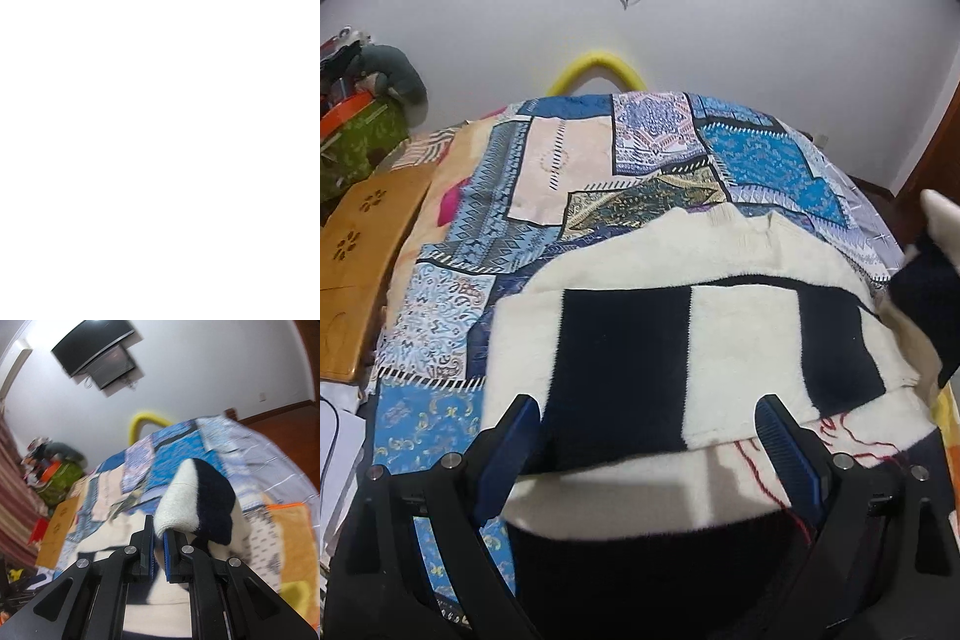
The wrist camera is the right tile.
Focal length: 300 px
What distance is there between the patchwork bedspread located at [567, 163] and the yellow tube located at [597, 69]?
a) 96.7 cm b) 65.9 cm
a)
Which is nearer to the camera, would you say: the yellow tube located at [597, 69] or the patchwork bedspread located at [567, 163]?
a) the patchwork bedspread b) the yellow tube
a)
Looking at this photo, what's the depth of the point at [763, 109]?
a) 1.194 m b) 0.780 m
a)
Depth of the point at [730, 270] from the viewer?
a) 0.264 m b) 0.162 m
a)
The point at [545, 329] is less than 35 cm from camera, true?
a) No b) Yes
b)
